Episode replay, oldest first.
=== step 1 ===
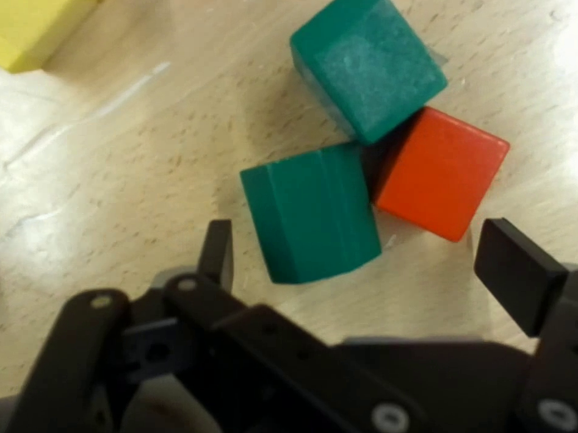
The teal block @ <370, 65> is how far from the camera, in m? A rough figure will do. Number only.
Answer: 0.13
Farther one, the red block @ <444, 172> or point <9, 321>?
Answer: point <9, 321>
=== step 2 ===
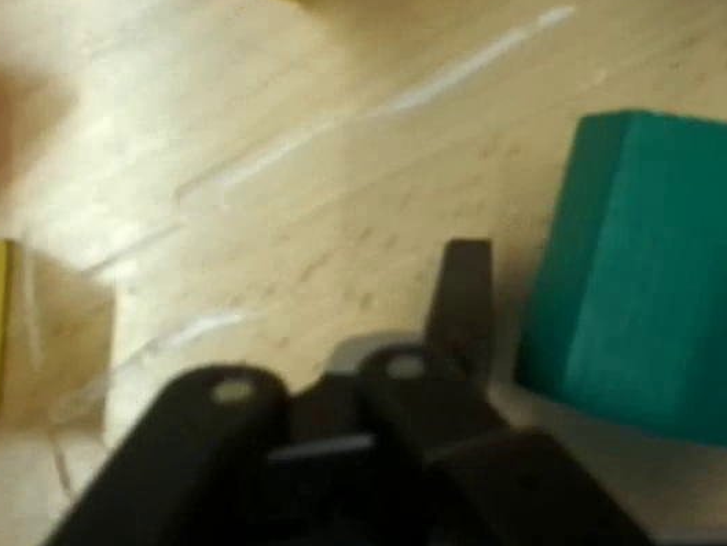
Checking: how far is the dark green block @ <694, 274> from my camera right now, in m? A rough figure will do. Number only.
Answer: 0.13
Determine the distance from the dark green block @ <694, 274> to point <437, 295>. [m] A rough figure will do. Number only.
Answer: 0.04
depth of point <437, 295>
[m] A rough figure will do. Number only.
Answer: 0.14
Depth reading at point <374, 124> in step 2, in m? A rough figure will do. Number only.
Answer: 0.19
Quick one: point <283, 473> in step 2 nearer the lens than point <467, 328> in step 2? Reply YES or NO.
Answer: YES
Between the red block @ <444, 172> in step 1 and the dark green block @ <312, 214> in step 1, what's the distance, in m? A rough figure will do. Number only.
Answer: 0.05
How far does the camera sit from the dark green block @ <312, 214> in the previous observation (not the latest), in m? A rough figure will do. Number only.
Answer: 0.15
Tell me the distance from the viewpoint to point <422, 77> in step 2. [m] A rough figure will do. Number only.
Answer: 0.19
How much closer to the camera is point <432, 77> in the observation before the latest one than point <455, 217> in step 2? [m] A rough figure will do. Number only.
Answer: 0.05
